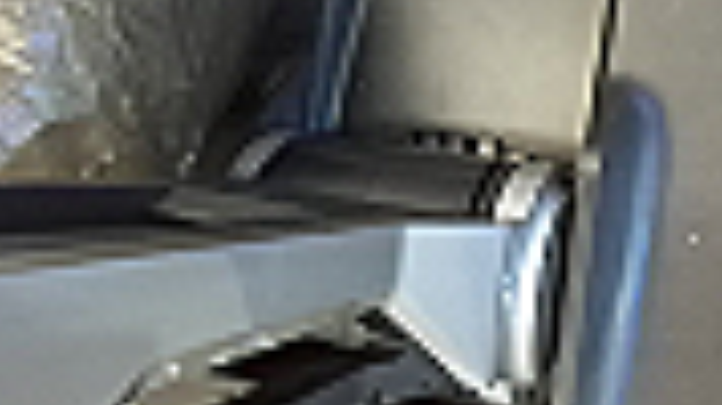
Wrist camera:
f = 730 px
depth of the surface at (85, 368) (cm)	17.9
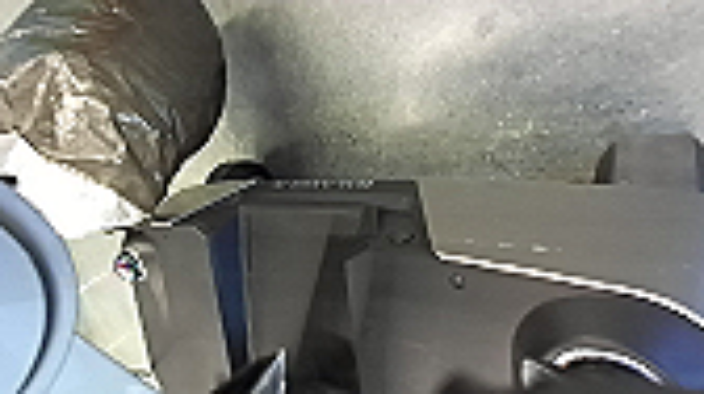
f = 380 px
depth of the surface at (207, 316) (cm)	44.8
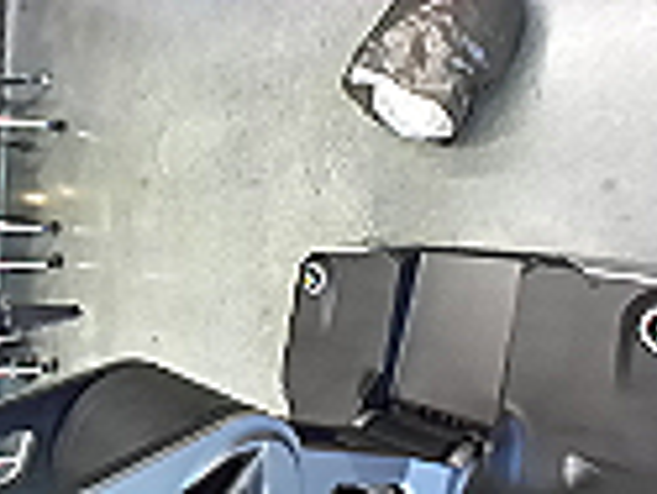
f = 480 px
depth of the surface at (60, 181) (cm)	237.1
